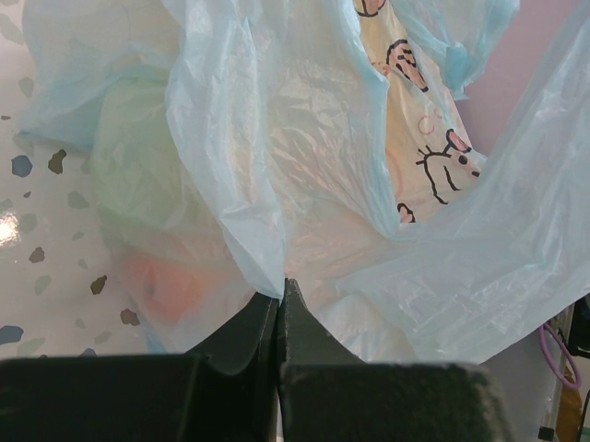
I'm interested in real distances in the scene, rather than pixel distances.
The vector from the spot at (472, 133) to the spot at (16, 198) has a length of 83.9 centimetres.
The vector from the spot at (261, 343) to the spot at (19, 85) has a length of 28.9 centimetres.
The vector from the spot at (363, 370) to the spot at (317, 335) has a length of 5.6 centimetres.
